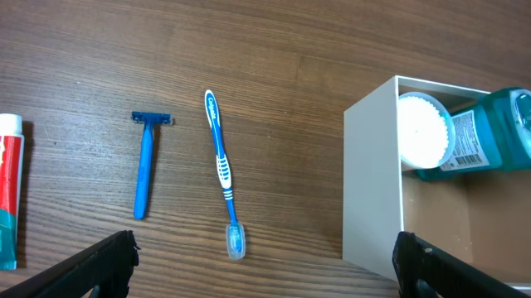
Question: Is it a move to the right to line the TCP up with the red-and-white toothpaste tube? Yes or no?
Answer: no

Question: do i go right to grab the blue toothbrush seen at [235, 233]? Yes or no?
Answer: no

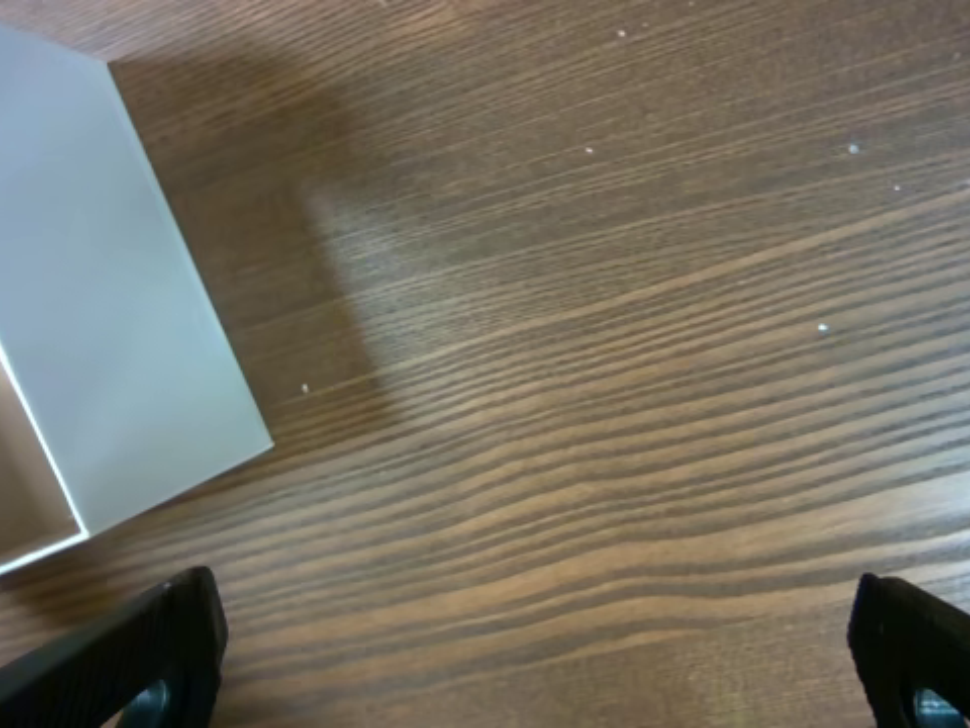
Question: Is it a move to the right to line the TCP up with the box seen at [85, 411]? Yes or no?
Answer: no

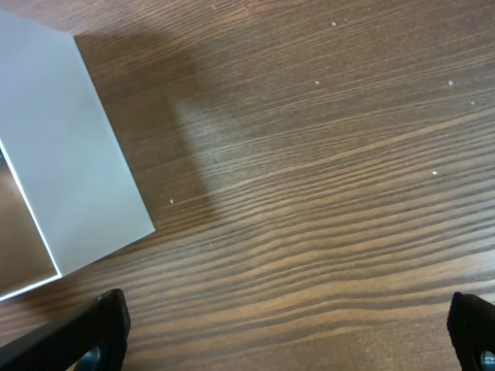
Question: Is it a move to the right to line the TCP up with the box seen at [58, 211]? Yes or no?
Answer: no

